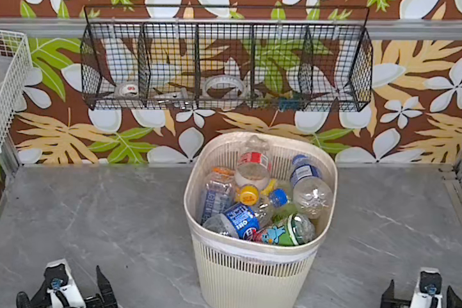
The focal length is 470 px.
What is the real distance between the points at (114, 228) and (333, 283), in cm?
51.8
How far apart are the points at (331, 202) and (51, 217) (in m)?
0.692
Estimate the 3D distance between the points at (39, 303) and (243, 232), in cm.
36.8
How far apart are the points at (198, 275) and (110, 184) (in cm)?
41.1
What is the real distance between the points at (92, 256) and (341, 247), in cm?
56.7
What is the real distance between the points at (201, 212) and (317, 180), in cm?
20.4
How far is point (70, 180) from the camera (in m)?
1.211
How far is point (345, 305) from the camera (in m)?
0.979
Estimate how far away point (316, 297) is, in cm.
99.0
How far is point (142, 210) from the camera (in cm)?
113.6
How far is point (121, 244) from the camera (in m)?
1.081
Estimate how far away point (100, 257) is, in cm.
106.0
